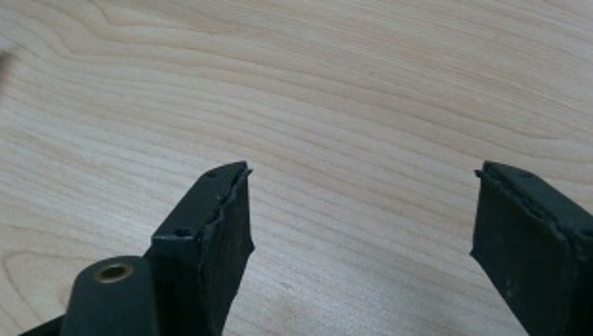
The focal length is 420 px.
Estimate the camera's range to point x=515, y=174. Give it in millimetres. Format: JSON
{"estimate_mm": 87}
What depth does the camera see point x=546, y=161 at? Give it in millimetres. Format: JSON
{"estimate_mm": 150}
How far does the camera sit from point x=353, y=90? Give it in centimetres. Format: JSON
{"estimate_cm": 18.0}
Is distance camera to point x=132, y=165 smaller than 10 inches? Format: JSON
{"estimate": true}
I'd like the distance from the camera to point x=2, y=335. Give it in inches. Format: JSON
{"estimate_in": 5.4}
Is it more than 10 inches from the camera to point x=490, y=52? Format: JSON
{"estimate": false}
